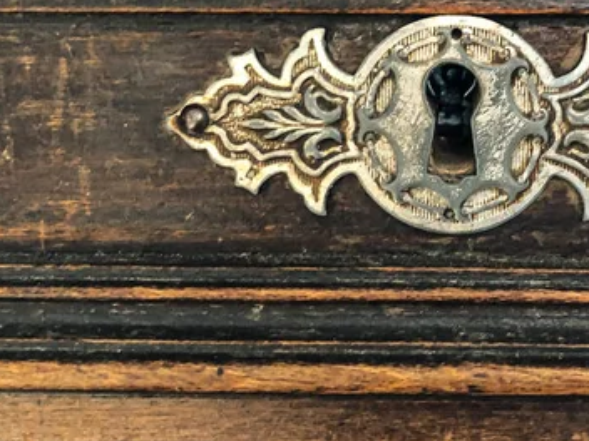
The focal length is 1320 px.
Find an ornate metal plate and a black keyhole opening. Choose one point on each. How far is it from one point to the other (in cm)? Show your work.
Ornate metal plate: at (455, 126), depth ≈ 19.6 cm
Black keyhole opening: at (452, 121), depth ≈ 19.6 cm
Gap across the image ≈ 0.1 cm
Depth gap = 19.6 − 19.6 = 0.0 cm
Total distance = √(gap across the image² + depth gap²) = √(0.1² + 0.0²) = 0.1 cm
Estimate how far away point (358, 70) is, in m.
0.19
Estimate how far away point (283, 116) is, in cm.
19.6
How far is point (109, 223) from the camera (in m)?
0.20
